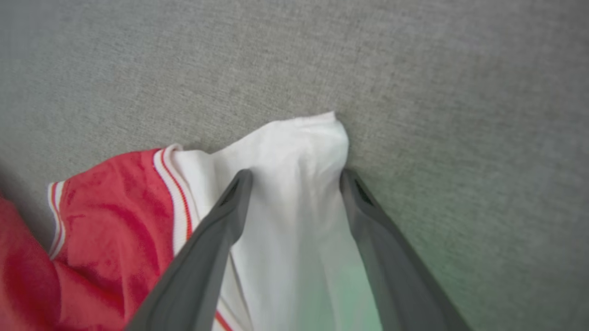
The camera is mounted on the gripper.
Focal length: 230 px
A straight line from the surface at (332, 13) to the surface at (94, 236) would be 165 mm long.
A straight line from the surface at (469, 222) to the surface at (227, 245) would be 89 mm long.
A straight line from the surface at (232, 162) to the surface at (440, 116) would be 88 mm long.
